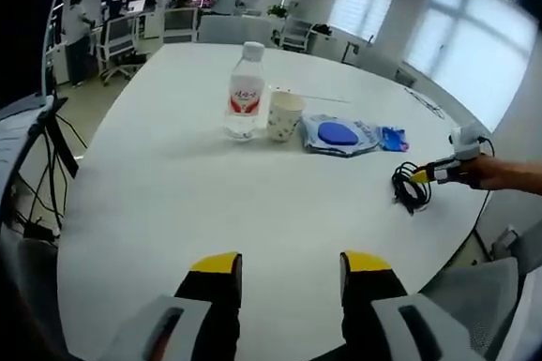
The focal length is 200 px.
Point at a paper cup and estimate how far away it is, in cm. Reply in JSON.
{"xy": [287, 106], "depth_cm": 33.1}
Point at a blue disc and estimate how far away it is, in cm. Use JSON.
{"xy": [333, 132], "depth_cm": 44.3}
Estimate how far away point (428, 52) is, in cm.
188.5
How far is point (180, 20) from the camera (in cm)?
156.2
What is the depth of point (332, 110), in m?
0.56
